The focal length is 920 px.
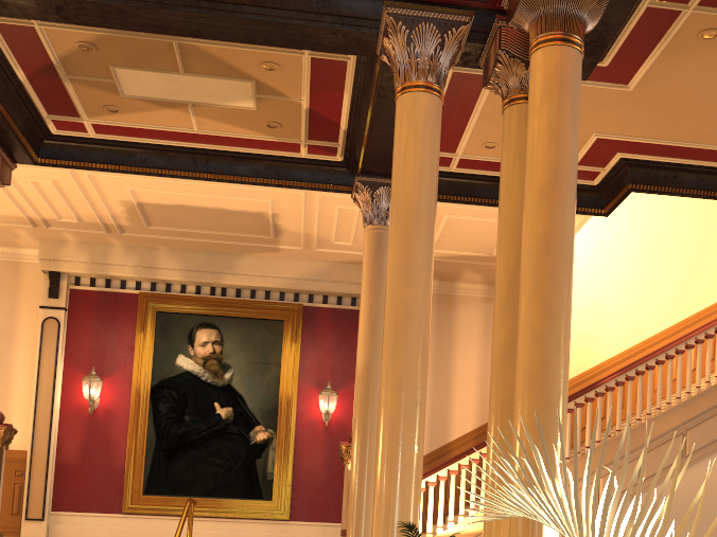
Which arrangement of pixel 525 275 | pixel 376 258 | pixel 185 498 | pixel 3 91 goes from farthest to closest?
pixel 185 498 → pixel 376 258 → pixel 3 91 → pixel 525 275

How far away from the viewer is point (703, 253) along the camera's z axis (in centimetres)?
1608

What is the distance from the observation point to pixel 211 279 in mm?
14709

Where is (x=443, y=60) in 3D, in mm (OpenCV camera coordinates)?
(621, -1507, 7341)

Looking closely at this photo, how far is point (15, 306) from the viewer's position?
15004 mm

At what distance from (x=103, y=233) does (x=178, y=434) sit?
3163 mm

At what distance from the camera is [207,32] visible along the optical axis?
7.86m

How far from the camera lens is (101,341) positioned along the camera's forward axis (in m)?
14.7

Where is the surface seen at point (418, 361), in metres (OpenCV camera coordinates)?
(0.43, 0.67, 6.70)

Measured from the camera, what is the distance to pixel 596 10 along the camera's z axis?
261 inches

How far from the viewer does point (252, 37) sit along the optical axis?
7873 millimetres

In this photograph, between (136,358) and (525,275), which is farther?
(136,358)

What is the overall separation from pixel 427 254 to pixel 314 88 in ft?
9.64

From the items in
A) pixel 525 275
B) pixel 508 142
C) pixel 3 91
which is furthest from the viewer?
pixel 3 91

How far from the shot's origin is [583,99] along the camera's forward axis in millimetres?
9063

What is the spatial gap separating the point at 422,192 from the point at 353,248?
7157 millimetres

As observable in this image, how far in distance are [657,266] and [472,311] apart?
3.35 m

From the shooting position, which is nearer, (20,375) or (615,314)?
(20,375)

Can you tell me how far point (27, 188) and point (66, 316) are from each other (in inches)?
109

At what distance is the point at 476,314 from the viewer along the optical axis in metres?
15.5

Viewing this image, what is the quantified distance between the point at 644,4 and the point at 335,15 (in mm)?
2358

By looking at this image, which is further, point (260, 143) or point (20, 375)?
point (20, 375)

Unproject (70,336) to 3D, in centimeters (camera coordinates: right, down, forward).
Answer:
(-443, 108, 1469)
